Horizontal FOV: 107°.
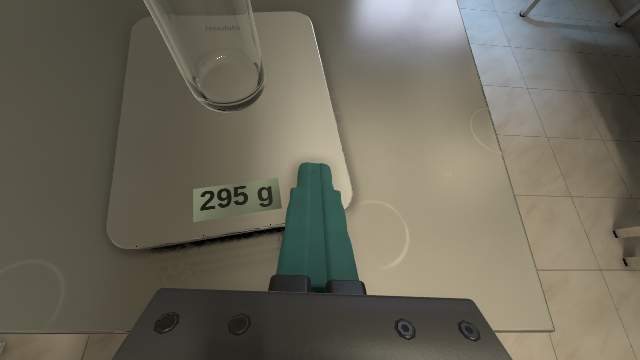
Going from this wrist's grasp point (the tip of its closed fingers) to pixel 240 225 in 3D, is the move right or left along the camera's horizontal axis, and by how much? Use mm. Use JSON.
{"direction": "left", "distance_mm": 50}

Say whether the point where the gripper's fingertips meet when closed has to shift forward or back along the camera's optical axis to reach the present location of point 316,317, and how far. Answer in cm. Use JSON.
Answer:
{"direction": "back", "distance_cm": 11.3}

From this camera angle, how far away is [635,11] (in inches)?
62.52

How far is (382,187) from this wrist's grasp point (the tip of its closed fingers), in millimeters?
68

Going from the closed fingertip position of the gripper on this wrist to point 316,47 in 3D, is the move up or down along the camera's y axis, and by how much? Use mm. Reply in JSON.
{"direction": "up", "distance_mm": 124}

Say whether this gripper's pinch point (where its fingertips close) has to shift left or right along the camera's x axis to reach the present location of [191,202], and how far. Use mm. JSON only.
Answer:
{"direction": "left", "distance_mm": 86}

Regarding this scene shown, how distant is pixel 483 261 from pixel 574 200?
144.7 centimetres

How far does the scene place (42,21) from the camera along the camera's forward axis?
236 millimetres

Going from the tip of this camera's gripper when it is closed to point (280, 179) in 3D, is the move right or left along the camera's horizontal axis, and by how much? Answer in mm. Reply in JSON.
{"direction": "left", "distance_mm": 25}

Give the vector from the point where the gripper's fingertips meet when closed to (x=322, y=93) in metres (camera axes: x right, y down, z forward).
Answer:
(0.006, -0.072, 0.043)

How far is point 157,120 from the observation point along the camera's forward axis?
0.615 feet

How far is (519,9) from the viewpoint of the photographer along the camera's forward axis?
166.2 centimetres

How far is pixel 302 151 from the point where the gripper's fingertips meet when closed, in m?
0.029

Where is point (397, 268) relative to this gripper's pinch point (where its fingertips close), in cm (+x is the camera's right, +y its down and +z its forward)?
(6.3, 7.1, 1.2)

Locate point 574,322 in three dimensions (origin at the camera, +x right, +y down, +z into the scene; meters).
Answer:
(1.002, 0.561, 0.939)

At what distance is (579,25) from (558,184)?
135.7 cm

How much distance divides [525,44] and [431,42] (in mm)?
1869

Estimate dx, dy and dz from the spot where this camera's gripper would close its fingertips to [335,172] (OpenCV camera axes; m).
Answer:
(0.016, -0.001, 0.017)

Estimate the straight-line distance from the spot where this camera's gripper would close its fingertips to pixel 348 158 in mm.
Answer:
54

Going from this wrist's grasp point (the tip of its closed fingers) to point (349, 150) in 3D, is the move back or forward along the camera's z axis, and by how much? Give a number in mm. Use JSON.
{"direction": "forward", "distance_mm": 45}
